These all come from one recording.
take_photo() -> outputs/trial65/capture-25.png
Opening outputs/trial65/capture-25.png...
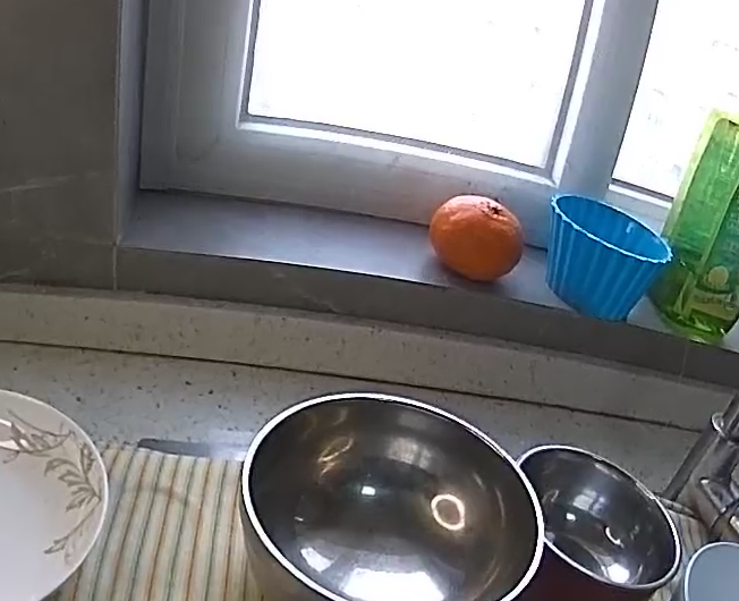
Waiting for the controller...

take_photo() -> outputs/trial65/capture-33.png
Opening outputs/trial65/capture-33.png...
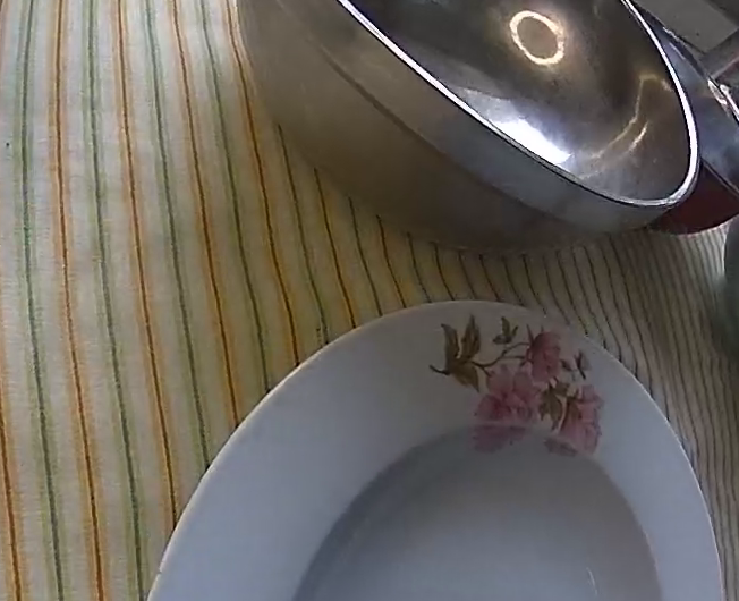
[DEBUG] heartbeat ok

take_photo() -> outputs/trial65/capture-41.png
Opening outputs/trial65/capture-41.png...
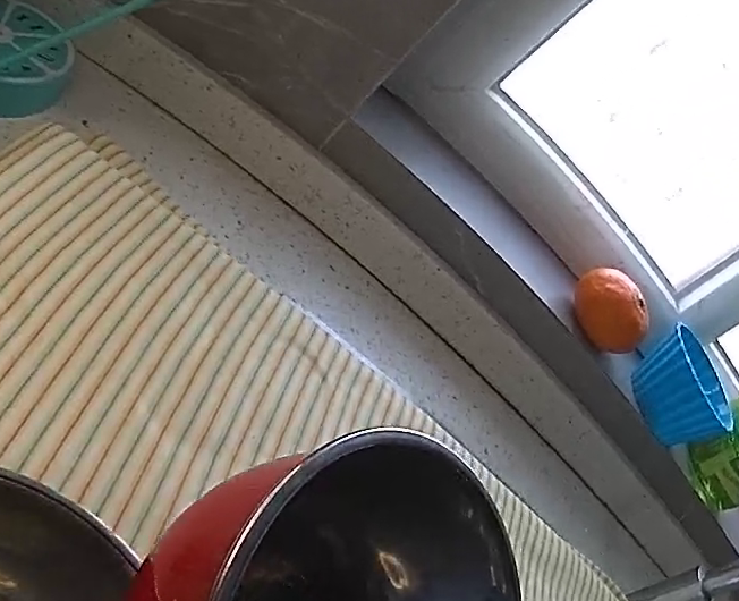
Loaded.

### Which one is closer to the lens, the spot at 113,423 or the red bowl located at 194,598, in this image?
the red bowl located at 194,598

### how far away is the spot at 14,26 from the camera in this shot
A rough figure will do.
411 millimetres

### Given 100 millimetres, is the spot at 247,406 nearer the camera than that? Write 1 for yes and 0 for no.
0

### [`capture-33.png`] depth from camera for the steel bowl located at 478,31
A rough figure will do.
222 millimetres

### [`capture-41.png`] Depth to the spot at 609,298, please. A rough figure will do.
571 millimetres

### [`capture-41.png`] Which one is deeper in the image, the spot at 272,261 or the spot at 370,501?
the spot at 272,261

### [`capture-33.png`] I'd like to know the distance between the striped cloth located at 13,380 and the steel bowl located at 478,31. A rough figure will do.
180 millimetres

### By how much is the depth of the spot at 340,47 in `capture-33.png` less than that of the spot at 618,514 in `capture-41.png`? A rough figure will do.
515 millimetres

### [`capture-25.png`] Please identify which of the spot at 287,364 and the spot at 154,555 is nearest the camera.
the spot at 154,555

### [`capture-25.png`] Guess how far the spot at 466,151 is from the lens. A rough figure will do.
637 millimetres

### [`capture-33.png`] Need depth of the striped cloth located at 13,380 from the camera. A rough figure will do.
136 millimetres

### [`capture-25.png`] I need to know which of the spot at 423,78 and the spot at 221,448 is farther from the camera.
the spot at 423,78

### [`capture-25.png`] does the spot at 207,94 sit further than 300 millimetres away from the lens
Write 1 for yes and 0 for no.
1

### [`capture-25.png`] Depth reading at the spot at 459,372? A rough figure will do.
559 millimetres

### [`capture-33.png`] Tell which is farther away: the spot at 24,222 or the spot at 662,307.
the spot at 662,307

